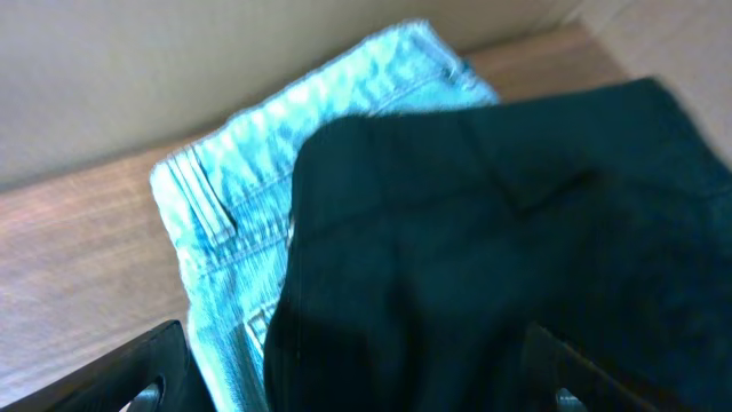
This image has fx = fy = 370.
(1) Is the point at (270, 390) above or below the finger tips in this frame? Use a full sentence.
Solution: The point at (270, 390) appears below the finger tips in the frame.
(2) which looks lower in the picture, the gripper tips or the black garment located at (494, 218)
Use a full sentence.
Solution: The gripper tips are lower in the picture.
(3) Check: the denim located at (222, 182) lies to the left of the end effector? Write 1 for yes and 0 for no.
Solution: 1
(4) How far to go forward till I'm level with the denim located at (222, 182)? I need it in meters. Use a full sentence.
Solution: The along-axis distance from the fingertips to the denim located at (222, 182) works out to 0.093 m.
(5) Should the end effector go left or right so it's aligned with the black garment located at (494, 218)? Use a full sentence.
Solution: In the photo, the black garment located at (494, 218) is found to the right of the gripper.
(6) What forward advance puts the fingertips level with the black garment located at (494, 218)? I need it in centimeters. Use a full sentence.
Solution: The fingertips would draw level with the black garment located at (494, 218) after a forward move of 8.0 cm.
